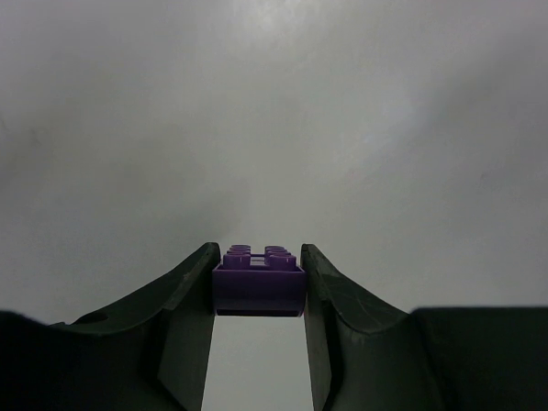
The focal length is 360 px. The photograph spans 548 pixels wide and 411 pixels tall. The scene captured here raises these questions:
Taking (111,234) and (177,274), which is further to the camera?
(111,234)

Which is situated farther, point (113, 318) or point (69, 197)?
point (69, 197)

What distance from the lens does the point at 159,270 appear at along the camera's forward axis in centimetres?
24.1

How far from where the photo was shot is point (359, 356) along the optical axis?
47mm

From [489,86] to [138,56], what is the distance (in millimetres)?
218

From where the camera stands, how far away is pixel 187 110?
0.661 ft

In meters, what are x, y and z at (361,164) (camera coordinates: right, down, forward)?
(0.058, -0.027, 0.239)

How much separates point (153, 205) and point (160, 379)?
164mm

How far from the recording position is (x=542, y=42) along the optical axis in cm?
23.0

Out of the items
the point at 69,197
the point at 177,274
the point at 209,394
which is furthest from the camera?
the point at 209,394

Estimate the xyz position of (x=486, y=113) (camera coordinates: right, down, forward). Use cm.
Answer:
(14.5, -6.3, 24.3)

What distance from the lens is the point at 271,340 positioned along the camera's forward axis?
29.1 centimetres

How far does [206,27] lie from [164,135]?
0.062 m

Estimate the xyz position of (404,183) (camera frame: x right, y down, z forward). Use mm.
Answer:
(92, -16, 253)

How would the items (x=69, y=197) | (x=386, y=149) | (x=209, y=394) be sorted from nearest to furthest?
(x=69, y=197)
(x=386, y=149)
(x=209, y=394)

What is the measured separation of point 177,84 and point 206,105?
0.061 ft

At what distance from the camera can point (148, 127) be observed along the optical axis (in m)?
0.201

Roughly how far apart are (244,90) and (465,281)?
0.816 feet

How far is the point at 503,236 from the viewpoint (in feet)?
0.970

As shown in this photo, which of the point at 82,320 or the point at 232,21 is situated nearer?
the point at 82,320

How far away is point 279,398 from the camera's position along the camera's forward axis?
324mm

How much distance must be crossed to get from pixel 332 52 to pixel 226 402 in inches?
11.46

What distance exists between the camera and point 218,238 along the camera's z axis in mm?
240
